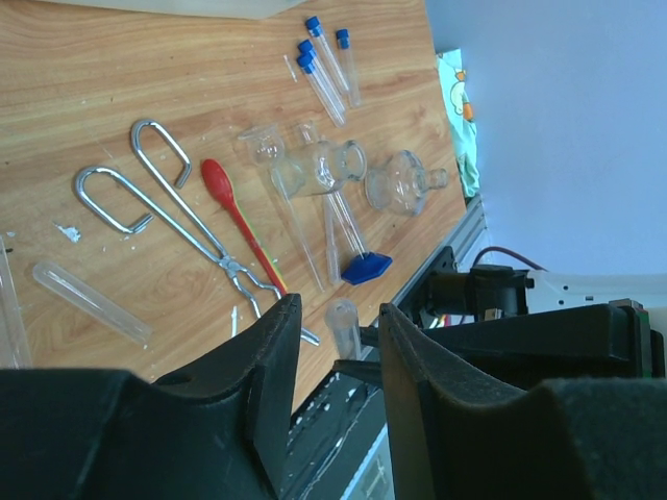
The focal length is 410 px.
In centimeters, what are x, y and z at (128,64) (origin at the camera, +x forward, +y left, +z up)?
(26.7, 14.0, 12.6)

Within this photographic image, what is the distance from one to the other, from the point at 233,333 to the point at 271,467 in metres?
0.252

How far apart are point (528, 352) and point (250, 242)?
23.9cm

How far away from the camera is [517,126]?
0.742 m

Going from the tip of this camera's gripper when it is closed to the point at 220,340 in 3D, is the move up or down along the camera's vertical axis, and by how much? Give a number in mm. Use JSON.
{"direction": "down", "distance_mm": 49}

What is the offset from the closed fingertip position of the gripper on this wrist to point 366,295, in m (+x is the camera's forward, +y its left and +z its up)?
(0.337, -0.032, -0.031)

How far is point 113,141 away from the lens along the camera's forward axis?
25.8 cm

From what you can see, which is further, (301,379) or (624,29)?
(624,29)

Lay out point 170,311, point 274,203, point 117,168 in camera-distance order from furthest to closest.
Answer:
point 274,203
point 170,311
point 117,168

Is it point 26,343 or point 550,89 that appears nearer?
point 26,343

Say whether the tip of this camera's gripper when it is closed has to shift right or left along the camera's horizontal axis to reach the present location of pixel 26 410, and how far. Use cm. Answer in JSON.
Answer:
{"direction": "left", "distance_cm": 2.4}

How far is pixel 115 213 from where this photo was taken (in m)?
0.258

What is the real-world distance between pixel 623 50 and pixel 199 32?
0.634 metres

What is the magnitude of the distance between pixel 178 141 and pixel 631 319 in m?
0.290

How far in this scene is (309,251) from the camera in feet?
1.332

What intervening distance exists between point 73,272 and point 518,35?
73.5 cm

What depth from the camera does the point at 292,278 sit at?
15.22 inches

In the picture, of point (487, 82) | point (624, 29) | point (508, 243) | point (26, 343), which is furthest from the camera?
point (508, 243)

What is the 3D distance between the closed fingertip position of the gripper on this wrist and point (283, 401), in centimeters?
4.9

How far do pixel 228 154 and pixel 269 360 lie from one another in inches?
10.88

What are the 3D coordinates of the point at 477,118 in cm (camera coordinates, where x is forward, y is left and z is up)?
(77.3, -26.3, 25.8)

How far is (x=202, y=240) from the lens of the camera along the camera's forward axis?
0.309 metres

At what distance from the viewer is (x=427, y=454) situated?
0.198 ft

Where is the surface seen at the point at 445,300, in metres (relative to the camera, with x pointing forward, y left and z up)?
(0.582, -0.151, -0.067)

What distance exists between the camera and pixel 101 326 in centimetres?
25.0

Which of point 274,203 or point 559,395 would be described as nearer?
point 559,395

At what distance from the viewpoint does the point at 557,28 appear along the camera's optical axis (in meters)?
0.642
